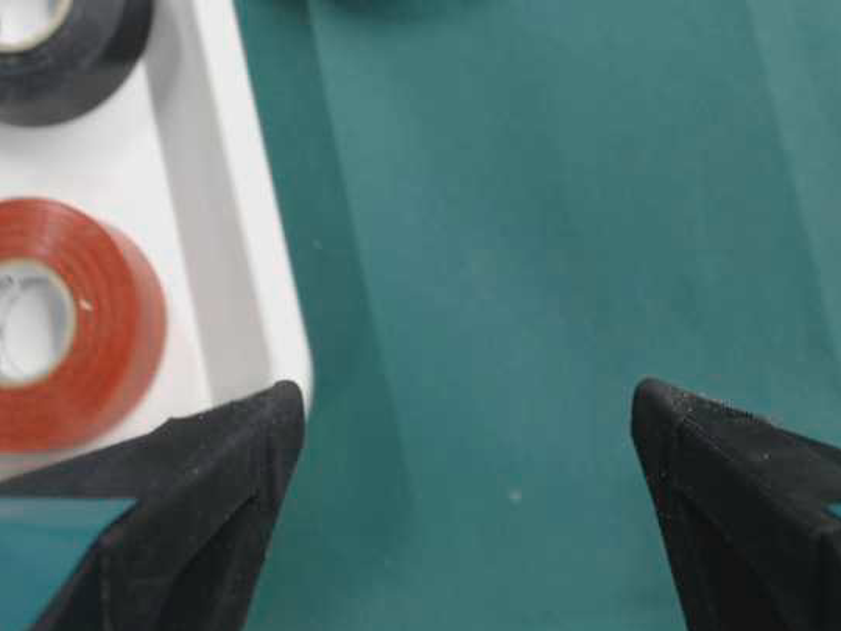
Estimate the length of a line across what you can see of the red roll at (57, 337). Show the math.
Physical span ≈ 7.0 cm
Endpoints: (57, 203), (57, 447)
Apparent span = 447 - 203 = 244 px
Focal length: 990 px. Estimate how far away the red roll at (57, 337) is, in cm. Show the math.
Distance = focal length × physical span / apparent span = 990 × 7.0 / 244 = 28.4 cm
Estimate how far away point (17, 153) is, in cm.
31.0
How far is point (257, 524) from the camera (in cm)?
14.6
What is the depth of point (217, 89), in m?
0.256
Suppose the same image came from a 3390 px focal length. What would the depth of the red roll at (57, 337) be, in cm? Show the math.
Distance = focal length × physical span / apparent span = 3390 × 7.0 / 244 = 97.3 cm
